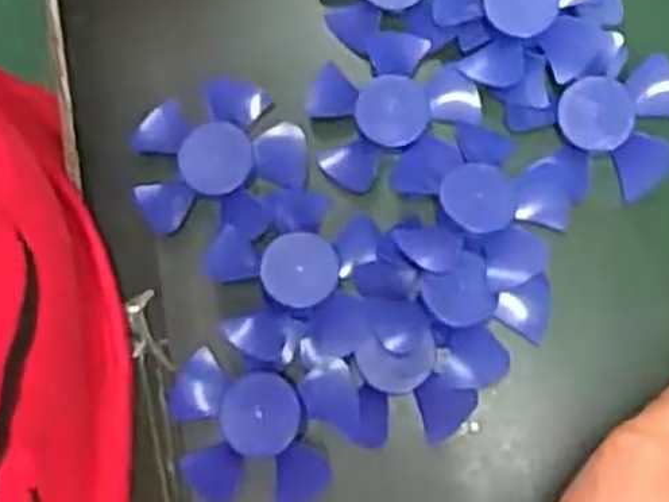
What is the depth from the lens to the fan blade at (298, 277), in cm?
38.7
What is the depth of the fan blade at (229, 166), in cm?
40.9
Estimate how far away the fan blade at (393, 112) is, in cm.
40.8
